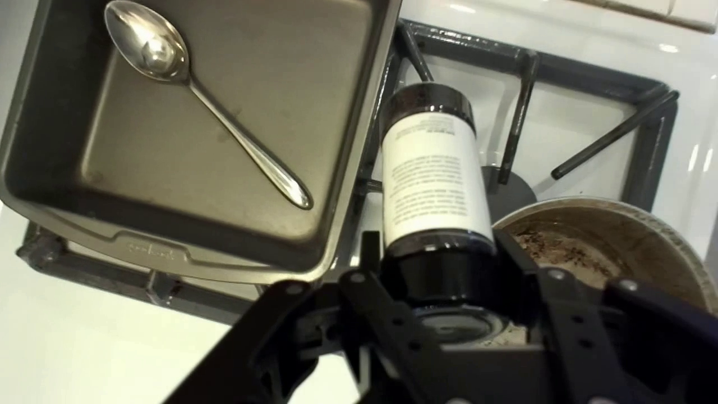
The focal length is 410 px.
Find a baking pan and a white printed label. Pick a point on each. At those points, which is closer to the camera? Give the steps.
Baking pan: pixel (130, 174), depth ≈ 30.0 cm
White printed label: pixel (435, 194), depth ≈ 14.4 cm
Depths: 14.4 < 30.0
Answer: white printed label
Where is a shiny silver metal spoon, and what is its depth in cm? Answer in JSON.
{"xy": [148, 41], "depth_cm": 28.4}
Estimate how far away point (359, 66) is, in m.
0.298
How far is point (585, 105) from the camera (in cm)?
33.5
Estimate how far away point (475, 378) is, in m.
0.083
